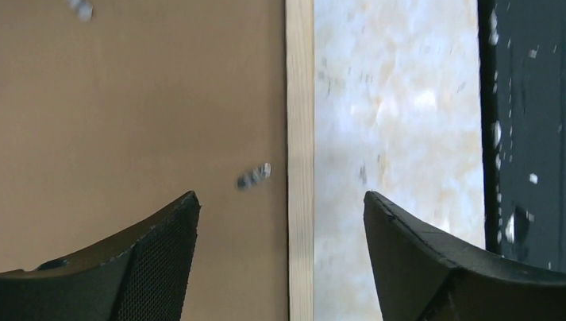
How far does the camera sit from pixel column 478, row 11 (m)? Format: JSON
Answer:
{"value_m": 0.199}
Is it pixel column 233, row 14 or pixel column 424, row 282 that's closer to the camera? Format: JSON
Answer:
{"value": "pixel column 424, row 282"}
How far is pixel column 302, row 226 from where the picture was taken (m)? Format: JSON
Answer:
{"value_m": 0.221}
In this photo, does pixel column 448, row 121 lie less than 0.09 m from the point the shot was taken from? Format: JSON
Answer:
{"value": false}
